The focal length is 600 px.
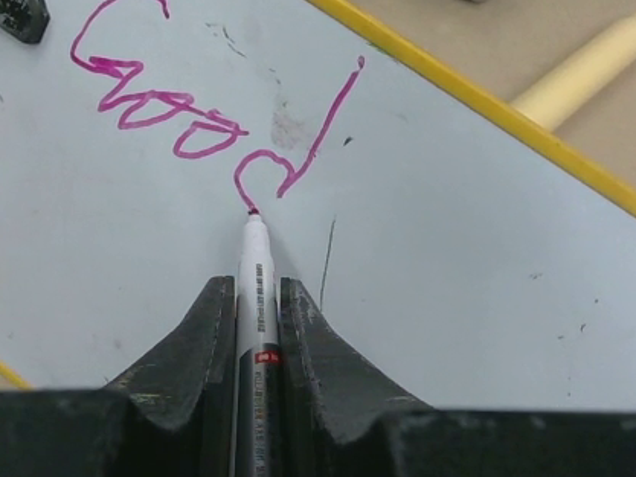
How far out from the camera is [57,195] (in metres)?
0.217

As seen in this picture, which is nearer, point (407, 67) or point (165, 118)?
point (407, 67)

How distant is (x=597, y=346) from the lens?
0.180 m

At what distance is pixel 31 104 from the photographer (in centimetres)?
20.8

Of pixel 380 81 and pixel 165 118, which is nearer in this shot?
pixel 380 81

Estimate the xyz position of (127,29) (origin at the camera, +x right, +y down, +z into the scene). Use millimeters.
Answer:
(-62, -69, 190)

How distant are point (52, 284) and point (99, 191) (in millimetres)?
48

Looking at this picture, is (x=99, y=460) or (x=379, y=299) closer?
(x=99, y=460)

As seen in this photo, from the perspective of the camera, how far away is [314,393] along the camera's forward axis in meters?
0.078

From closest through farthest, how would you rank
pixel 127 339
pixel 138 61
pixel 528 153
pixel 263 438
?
pixel 263 438
pixel 528 153
pixel 138 61
pixel 127 339

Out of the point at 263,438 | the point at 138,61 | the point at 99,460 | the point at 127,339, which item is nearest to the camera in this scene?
the point at 99,460

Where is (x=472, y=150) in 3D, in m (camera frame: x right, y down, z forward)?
(0.043, -0.025, 0.173)

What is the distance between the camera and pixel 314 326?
4.25 inches

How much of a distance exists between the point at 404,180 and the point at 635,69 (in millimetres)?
372

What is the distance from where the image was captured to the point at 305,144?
0.185m

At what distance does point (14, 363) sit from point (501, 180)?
21.0 cm

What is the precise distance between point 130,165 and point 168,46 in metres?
0.044

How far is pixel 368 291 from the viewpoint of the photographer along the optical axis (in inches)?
7.64

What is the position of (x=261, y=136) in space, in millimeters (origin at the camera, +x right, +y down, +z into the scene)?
(-18, -32, 188)

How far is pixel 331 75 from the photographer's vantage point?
0.177 meters

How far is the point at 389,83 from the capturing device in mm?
173

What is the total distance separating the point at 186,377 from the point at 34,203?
0.168 meters

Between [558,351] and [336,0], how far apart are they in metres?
0.121
